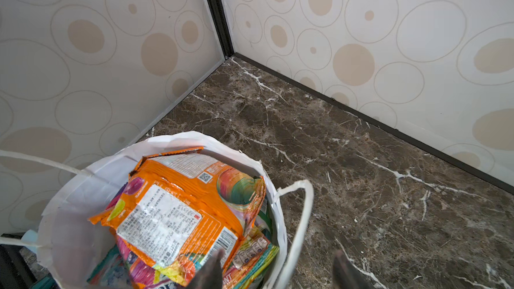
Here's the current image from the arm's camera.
> my fingertips and the orange packet located at <185, 210>: how far apart? No need to be exact.
I estimate 12 centimetres.
